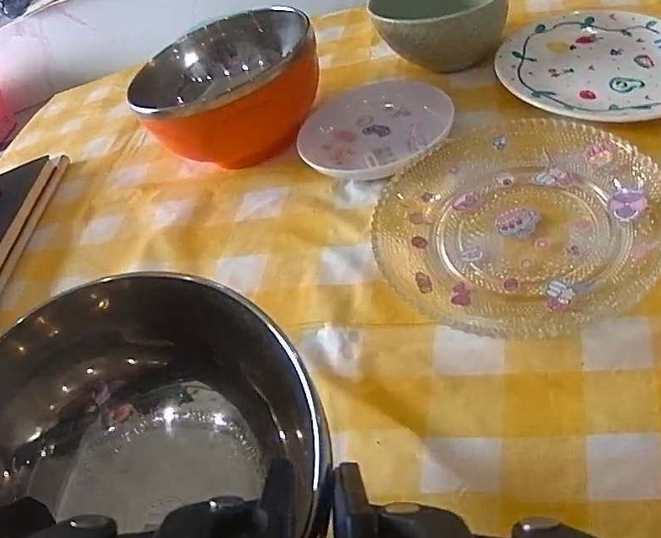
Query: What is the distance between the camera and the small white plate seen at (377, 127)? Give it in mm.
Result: Somewhere near 376 millimetres.
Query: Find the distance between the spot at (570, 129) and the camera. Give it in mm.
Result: Close to 306 millimetres.
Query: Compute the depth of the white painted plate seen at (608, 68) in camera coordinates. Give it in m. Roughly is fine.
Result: Estimated at 0.35 metres.
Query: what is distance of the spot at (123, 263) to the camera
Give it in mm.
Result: Looks like 362 millimetres.
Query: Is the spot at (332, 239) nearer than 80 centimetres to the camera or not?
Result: Yes.
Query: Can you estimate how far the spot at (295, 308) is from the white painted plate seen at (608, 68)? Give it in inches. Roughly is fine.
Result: They're about 10 inches apart.
